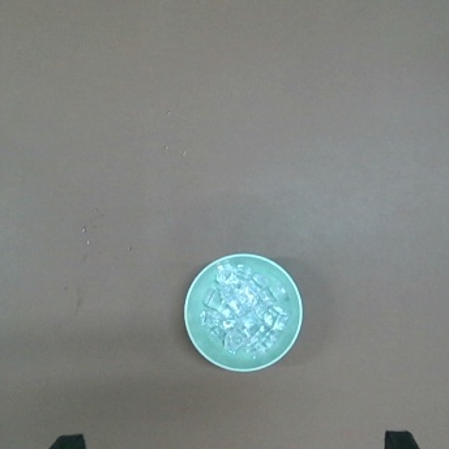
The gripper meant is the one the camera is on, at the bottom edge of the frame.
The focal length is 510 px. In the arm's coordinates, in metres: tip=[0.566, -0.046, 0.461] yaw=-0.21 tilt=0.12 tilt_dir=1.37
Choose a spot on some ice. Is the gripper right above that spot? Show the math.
Ice: at (243, 312)
Going straight down, the gripper lands at: (257, 309)
Error right in the picture ≈ -0.017 m
Error up in the picture ≈ -0.003 m
Picture right, in the arm's axes = (cos(yaw), sin(yaw)) = (cos(-0.21), sin(-0.21)) = (0.978, -0.208)
Picture up, in the arm's axes = (-sin(yaw), cos(yaw)) = (0.208, 0.978)
Move = error right * picture right + error up * picture up = -0.017 * (0.978, -0.208) + (-0.003) * (0.208, 0.978) = (-0.017, 0.001) m
Target = tip + move = (0.566, -0.046) + (-0.017, 0.001) = (0.549, -0.045) m
Distance to move = sqrt((-0.017)^2 + 0.001^2) = 0.017 m
Lined up (within 0.02 m)? 0.017 < 0.02, so yes
